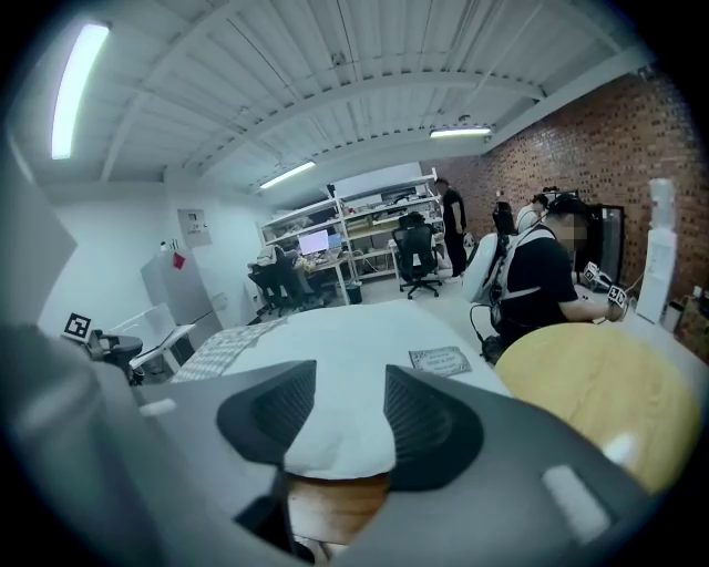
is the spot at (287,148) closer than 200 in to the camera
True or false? True
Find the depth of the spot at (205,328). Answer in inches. 62.4 in
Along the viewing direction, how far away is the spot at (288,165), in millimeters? 3152 mm
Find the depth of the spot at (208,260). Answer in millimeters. 2111 mm
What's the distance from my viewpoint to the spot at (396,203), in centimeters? 313.8 cm
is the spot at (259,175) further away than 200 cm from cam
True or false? True
